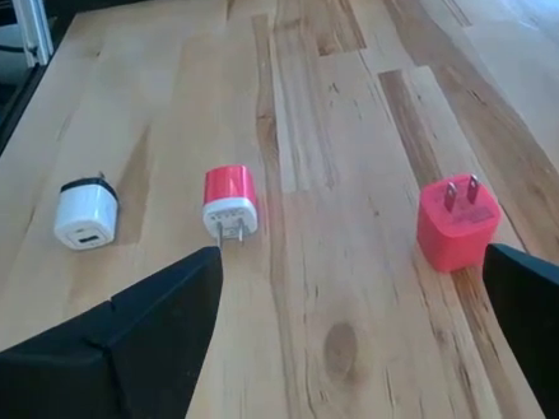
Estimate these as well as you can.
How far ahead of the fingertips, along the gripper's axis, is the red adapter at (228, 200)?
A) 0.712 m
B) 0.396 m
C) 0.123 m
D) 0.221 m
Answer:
C
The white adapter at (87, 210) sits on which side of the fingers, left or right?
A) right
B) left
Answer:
B
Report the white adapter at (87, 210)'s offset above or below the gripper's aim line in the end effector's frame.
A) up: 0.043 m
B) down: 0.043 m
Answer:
B
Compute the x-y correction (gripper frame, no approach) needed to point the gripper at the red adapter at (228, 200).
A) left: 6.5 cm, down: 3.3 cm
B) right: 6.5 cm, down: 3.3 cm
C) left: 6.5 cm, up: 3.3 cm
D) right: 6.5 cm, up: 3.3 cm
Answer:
A
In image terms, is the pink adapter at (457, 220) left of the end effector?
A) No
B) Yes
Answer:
A
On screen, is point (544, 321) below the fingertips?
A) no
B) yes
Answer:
B
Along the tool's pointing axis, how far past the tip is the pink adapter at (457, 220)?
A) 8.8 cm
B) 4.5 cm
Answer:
A
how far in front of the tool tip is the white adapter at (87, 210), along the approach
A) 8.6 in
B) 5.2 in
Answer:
B
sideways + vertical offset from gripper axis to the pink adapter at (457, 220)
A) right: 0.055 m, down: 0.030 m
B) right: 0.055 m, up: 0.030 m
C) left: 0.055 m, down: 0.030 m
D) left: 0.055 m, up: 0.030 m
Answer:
A
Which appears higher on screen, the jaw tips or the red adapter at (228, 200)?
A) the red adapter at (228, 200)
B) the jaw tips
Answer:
A
